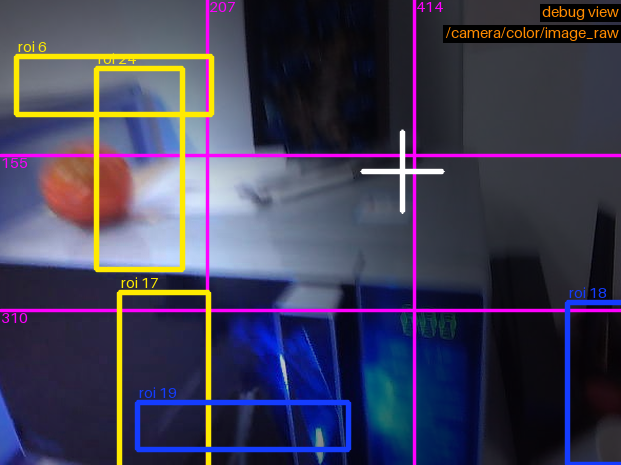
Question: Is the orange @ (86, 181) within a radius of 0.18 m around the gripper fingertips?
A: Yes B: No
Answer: B

